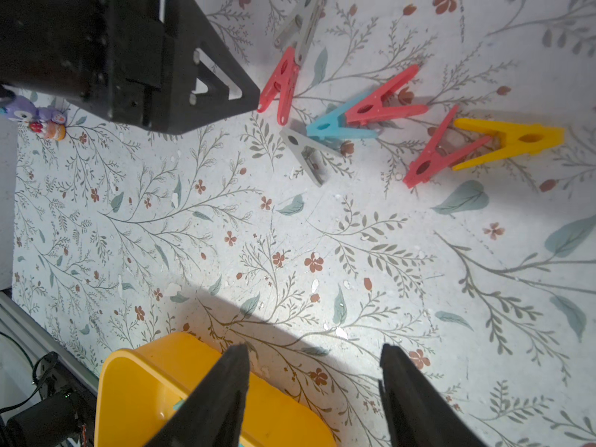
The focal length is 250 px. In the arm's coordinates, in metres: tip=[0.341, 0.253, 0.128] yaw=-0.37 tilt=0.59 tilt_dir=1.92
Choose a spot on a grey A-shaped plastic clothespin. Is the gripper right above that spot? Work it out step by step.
Grey A-shaped plastic clothespin: at (302, 19)
Going straight down, the gripper lands at: (371, 283)
Offset right in the image: about -0.058 m
Offset up in the image: about 0.203 m
Image right, in the arm's axes = (cos(yaw), sin(yaw)) = (cos(-0.37), sin(-0.37)) = (0.932, -0.362)
Image up, in the arm's axes = (-sin(yaw), cos(yaw)) = (0.362, 0.932)
Move = offset right * image right + offset up * image up = -0.058 * (0.932, -0.362) + 0.203 * (0.362, 0.932) = (0.019, 0.210) m
Goal = tip + move = (0.341, 0.253) + (0.019, 0.210) = (0.360, 0.463) m
Length of the move = sqrt(0.019^2 + 0.210^2) = 0.211 m
Lined up (within 0.02 m)? 0.211 >= 0.02, so no
